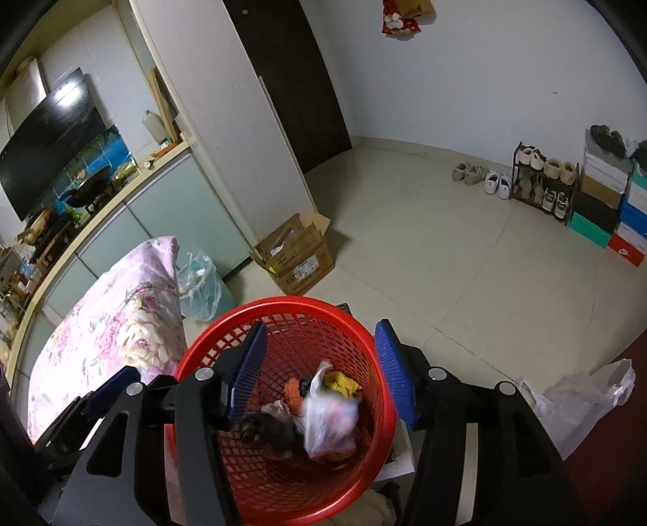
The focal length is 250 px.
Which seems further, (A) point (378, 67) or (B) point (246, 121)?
(A) point (378, 67)

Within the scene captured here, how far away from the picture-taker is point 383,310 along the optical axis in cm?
94.1

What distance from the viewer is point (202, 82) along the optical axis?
610mm

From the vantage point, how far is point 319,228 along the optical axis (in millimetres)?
1043

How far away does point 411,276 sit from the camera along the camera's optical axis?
1.003 meters

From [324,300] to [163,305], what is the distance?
78.5cm

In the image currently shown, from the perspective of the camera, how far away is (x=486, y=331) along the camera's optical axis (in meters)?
0.730

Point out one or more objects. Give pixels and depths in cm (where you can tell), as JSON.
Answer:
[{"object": "open cardboard box", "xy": [301, 263], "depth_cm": 103.6}, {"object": "floral pink cover", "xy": [121, 324], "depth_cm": 26.4}, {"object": "red mesh basket", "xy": [227, 344]}, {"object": "shoe rack", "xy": [542, 190]}, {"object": "crumpled clear plastic bag", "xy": [582, 401]}, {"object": "pale tiled floor", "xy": [425, 251], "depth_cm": 106.8}]

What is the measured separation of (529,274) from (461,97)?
112.7 cm

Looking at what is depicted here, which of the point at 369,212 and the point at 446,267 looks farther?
the point at 369,212

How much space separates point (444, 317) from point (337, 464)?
75.6 centimetres

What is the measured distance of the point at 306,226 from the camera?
1078 mm

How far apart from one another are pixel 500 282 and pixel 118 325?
1173 millimetres

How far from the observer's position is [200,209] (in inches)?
42.37

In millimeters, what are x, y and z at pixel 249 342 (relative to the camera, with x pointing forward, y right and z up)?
(95, -29, -31)

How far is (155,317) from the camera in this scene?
286 millimetres

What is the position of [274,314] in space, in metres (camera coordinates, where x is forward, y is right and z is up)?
(0.237, -0.045, -0.047)

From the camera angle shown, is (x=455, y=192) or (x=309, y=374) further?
(x=455, y=192)
